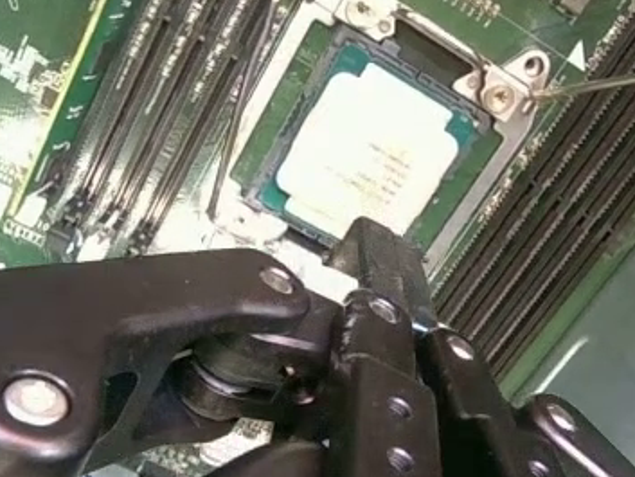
In camera coordinates, the spot at (x=256, y=467) has a depth of 7.8cm.
From the viewpoint of this photo, the spot at (x=51, y=468) is 6.5cm away.
The spot at (x=409, y=391) sits 9.6cm from the camera.
Of the two, the spot at (x=0, y=454) and the spot at (x=479, y=449), the one nearest the camera is the spot at (x=0, y=454).
The spot at (x=54, y=22) has a depth from the camera of 20.6cm.
The estimated depth of the spot at (x=351, y=204) from the camera is 21.7cm.
The distance of the spot at (x=51, y=468) from the spot at (x=54, y=22) is about 17.1cm.
